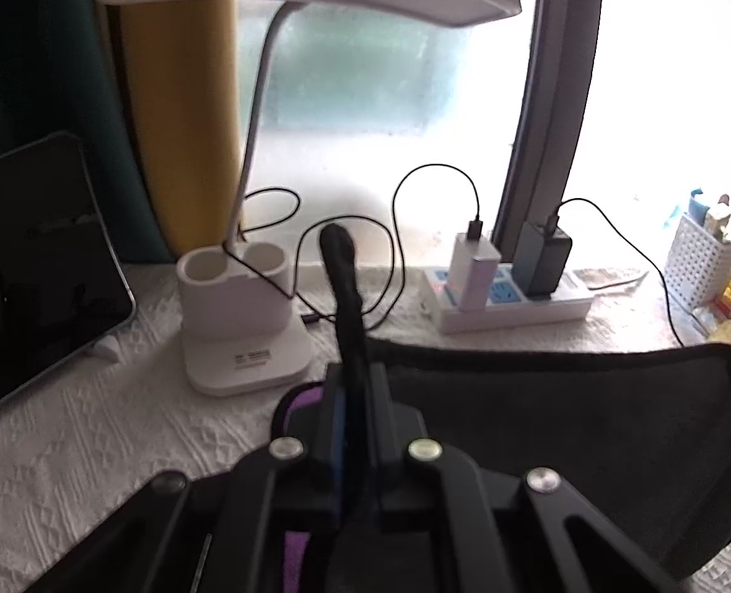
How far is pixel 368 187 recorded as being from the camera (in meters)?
0.503

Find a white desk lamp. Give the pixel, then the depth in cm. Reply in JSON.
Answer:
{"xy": [243, 328], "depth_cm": 28.8}

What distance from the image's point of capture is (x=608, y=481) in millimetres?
125

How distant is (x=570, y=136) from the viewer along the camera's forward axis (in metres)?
0.434

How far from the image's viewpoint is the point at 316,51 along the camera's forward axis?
1.230ft

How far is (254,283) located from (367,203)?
0.936 ft

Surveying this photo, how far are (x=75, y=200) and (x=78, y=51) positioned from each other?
12.6 centimetres

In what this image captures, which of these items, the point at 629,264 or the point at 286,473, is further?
the point at 629,264

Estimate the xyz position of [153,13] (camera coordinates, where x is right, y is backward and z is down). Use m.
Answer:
(-0.158, -0.192, -0.212)

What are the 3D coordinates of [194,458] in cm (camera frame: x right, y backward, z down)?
(-11.2, -21.6, 10.9)

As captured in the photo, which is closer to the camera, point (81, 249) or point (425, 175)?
point (81, 249)

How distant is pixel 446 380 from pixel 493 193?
44.6 cm

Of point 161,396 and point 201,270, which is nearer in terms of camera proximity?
point 161,396

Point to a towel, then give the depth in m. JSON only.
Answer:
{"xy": [572, 439], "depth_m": 0.147}

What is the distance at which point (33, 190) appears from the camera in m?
0.208

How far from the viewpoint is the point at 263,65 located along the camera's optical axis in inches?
6.78

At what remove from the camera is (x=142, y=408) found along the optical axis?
23.7 cm

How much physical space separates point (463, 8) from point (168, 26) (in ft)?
0.740

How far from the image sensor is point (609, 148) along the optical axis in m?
0.477
